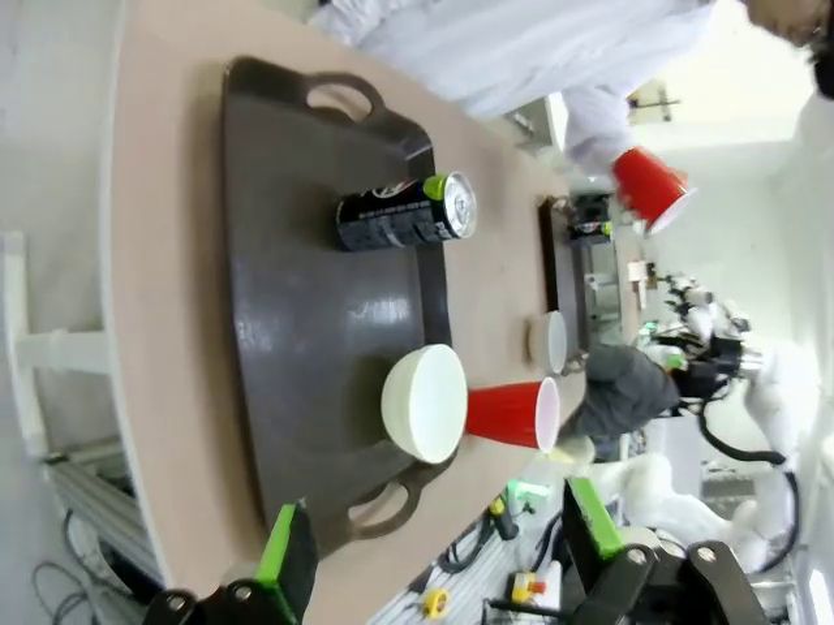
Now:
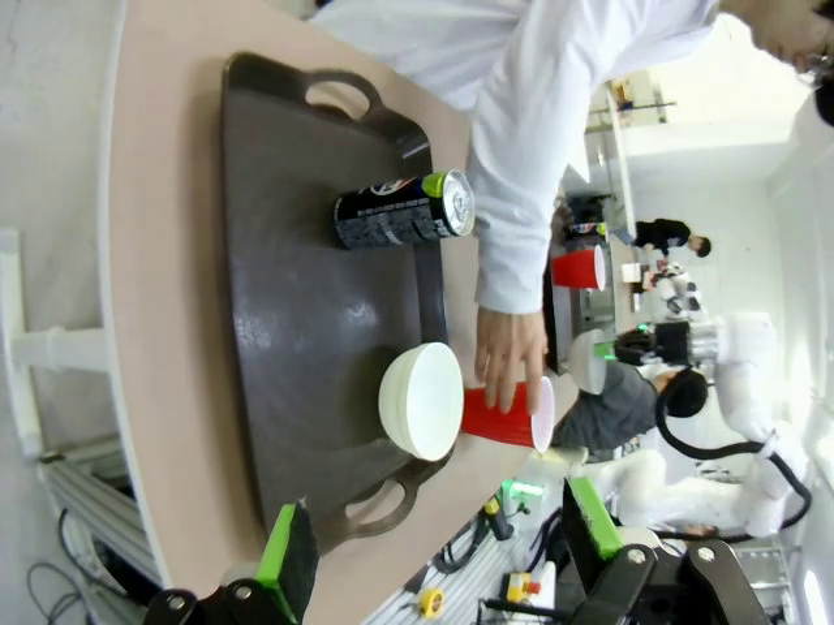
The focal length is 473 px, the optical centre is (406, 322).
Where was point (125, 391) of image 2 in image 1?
[127, 395]
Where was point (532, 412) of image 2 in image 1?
[536, 413]
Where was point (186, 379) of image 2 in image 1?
[188, 383]
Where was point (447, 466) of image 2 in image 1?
[451, 468]
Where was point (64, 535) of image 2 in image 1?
[70, 536]
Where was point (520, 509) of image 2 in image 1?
[525, 509]
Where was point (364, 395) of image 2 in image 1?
[366, 397]
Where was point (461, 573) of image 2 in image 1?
[466, 573]
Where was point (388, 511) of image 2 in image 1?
[392, 513]
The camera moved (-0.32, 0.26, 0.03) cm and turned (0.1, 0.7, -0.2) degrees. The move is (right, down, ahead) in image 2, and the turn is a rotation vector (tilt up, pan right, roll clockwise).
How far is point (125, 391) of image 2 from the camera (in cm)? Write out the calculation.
Match in image 1: (127, 395)
Lens distortion: too large to triangulate
Estimated depth ~ 25.4 cm
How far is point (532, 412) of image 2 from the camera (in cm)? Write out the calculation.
Match in image 1: (536, 413)
Lens distortion: small
Without the rotation = (536, 413) rotated by (-0.1, -0.7, 0.2) degrees = (530, 414)
Disparity in x = 530 - 532 = -2 px, too small to triangulate
Estimated depth ~ 48.9 cm
